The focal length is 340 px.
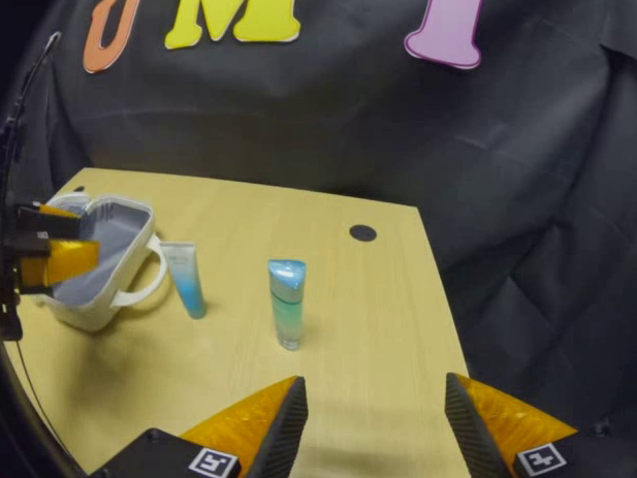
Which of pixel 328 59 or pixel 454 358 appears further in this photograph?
pixel 328 59

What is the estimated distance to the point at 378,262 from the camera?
0.595 metres

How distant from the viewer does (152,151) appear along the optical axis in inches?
29.48

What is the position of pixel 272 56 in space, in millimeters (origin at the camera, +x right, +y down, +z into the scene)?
(-111, -429, 607)

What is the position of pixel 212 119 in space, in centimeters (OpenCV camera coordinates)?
(-25.0, -30.9, 70.7)

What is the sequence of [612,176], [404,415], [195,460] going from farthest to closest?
[612,176] → [404,415] → [195,460]

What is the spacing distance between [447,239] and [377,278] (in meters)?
0.389

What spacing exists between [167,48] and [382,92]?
19.88 inches

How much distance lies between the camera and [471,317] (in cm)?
104.3

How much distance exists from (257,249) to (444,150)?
0.469 m

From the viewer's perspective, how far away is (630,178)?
0.503m

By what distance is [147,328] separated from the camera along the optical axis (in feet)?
1.344

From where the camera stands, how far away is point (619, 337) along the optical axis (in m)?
0.505

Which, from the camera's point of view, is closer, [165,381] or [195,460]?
[195,460]

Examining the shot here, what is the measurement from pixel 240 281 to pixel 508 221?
694 mm

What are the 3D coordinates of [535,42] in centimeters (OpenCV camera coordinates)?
(43.6, -50.0, 50.4)

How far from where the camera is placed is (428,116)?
2.148ft

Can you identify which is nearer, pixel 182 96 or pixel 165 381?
pixel 165 381

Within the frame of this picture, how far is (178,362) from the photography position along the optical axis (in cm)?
37.3

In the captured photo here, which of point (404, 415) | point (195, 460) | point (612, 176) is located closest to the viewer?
point (195, 460)

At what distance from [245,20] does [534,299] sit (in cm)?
107.9

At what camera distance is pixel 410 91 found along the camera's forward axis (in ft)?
2.050

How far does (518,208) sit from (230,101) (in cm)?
76.0
